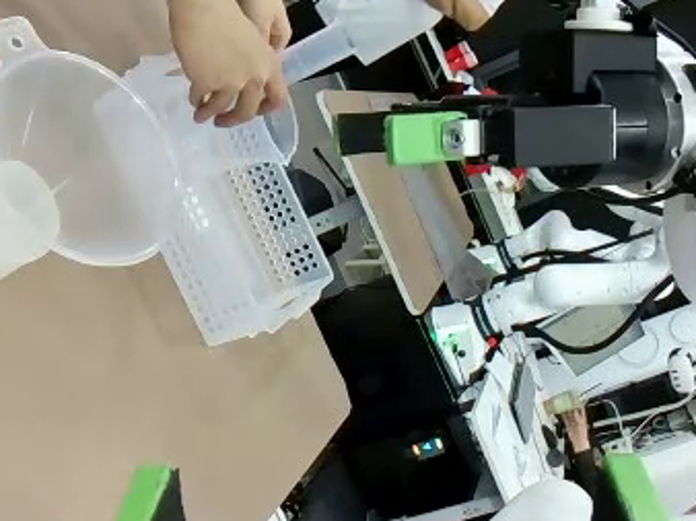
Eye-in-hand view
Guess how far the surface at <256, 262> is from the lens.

around 0.86 m

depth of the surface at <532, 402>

around 2.35 m

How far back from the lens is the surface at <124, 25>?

around 0.79 m

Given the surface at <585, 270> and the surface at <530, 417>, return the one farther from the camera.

the surface at <530, 417>

